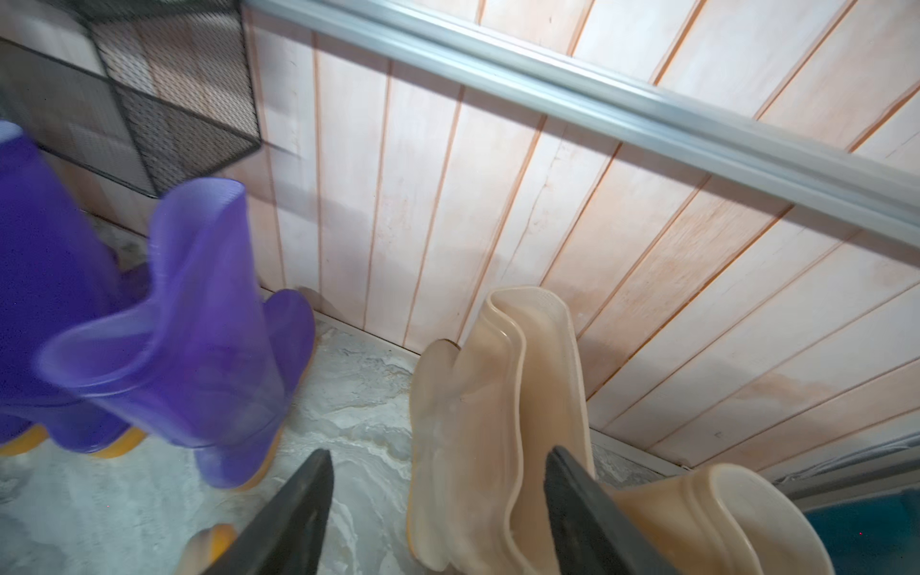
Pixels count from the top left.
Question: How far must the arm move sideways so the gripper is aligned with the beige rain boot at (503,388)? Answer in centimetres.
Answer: 3.6 cm to the right, more or less.

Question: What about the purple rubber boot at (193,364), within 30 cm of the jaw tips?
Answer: yes

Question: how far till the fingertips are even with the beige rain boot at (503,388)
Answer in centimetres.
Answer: Around 8.6 cm to go.

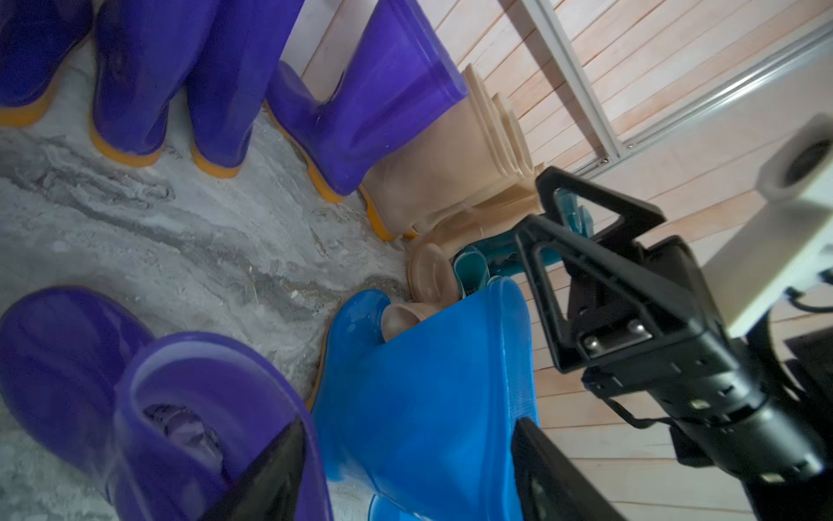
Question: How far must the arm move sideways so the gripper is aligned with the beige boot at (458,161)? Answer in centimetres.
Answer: 7.0 cm to the right, more or less.

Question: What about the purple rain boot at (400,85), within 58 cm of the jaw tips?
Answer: yes

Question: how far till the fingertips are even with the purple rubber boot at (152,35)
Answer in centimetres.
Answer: Around 18.4 cm to go.

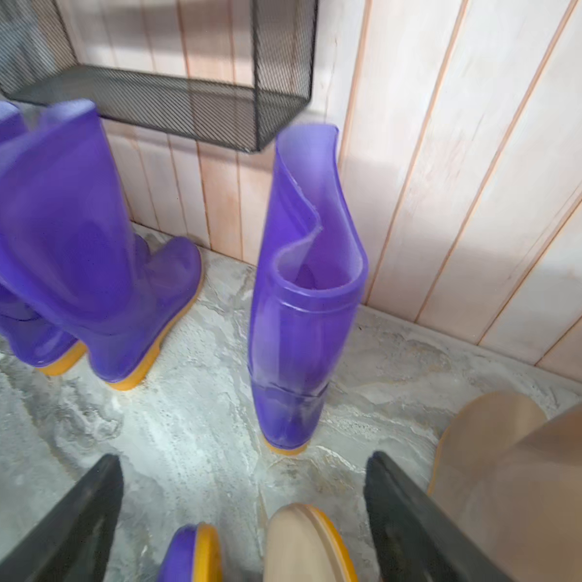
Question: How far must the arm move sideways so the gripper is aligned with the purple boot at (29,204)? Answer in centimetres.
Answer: 16.2 cm to the left, more or less.

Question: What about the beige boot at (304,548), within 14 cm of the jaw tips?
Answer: no

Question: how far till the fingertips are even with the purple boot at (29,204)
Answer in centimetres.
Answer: Around 17.7 cm to go.

